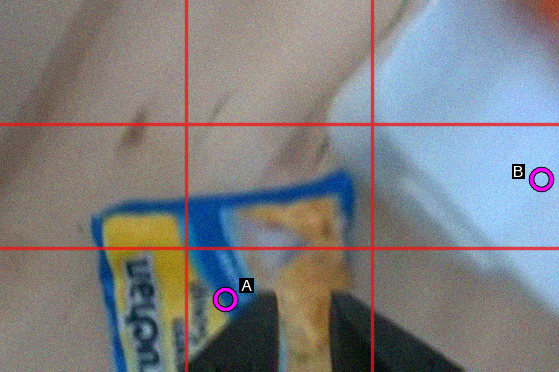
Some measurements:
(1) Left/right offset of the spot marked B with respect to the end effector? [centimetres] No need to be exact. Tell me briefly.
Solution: 14 centimeters right, roughly.
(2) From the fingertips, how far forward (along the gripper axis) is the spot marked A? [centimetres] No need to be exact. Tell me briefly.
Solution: About 9 centimeters, forward only.
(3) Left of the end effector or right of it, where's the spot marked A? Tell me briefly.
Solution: Confirmed: left.
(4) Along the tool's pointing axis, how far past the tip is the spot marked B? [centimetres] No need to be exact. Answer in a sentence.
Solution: It's 16 centimeters.
